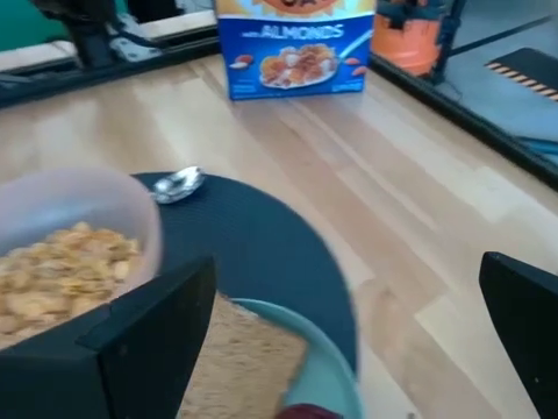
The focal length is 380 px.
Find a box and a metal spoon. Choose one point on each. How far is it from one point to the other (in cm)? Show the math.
Box: pixel (294, 41), depth ≈ 48.2 cm
Metal spoon: pixel (176, 186), depth ≈ 39.9 cm
Difference across the image ≈ 22.4 cm
Depth difference = 48.2 − 39.9 = 8.3 cm
Straight-line distance = √(difference across the image² + depth difference²) = √(22.4² + 8.3²) = 23.9 cm
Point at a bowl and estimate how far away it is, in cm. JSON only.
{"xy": [38, 204], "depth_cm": 34.2}
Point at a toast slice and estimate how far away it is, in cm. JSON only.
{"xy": [252, 353], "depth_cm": 26.7}
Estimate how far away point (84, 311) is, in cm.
28.8
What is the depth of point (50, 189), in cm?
34.3
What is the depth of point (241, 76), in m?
0.513
